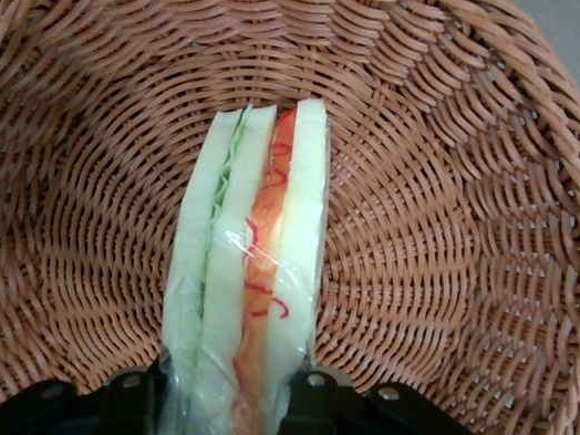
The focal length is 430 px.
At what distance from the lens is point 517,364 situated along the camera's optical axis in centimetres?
18.8

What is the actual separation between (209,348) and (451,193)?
0.13m

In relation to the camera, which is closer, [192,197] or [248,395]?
[248,395]

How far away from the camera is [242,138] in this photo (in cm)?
15.9

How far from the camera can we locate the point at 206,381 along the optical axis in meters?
0.13

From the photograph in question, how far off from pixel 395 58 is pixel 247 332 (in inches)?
4.74

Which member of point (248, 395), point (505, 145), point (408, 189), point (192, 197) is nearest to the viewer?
point (248, 395)

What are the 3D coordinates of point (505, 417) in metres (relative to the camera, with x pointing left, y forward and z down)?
(-0.093, 0.189, 0.087)

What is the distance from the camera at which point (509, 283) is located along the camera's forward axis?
19.2 centimetres

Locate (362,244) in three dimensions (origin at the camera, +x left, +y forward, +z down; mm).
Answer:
(-34, 205, 13)

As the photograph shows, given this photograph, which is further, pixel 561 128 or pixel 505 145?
pixel 505 145

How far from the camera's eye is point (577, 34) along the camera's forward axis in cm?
19.5

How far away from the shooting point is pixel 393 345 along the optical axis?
0.704ft

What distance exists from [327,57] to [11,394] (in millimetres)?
215

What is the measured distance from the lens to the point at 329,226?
20.5cm

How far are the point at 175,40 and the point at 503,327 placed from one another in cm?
19.1

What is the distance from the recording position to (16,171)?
18.9 cm
